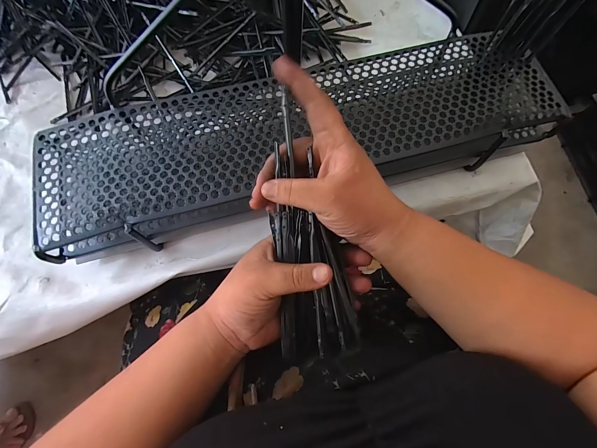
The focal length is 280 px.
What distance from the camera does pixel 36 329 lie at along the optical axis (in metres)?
0.343

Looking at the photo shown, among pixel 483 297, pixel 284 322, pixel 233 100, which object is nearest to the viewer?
pixel 483 297

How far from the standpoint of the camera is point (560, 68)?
3.164 feet

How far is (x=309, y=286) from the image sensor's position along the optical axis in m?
0.212

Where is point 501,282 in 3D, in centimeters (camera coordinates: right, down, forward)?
(15.6, 4.5, 21.8)

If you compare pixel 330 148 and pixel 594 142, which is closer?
pixel 330 148

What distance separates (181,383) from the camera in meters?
0.220

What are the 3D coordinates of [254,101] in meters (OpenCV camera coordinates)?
(-0.050, -0.141, 0.326)

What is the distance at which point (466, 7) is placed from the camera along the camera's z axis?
1.428 ft

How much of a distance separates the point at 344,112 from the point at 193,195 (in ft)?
0.627

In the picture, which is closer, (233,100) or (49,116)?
(233,100)

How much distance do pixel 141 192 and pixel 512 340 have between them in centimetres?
35.8

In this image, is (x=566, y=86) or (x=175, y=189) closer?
(x=175, y=189)

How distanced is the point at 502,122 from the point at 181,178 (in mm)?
358

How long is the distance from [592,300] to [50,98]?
0.681 meters

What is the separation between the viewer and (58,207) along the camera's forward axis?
0.296 m

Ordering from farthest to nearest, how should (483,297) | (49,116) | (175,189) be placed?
(49,116), (175,189), (483,297)

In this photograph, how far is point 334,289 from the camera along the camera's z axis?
0.254m

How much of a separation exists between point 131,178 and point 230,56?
0.820 feet

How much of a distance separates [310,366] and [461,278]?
0.151 metres

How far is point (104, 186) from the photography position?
29.7 cm

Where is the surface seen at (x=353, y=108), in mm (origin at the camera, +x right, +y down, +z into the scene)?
(62, -132, 323)

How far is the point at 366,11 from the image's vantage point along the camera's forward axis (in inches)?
18.92
